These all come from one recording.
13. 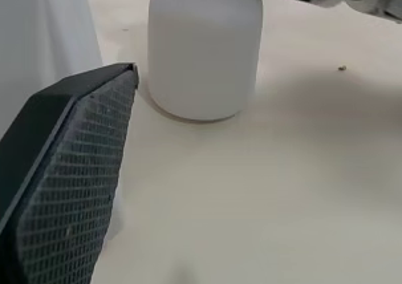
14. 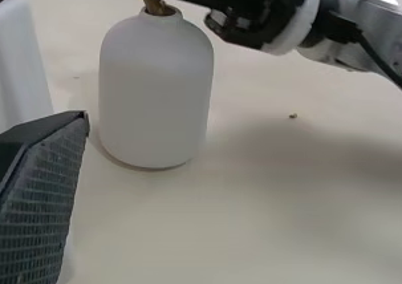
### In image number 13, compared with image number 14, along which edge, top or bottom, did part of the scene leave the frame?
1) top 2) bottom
1

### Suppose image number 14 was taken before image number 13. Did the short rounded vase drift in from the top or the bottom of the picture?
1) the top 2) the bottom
2

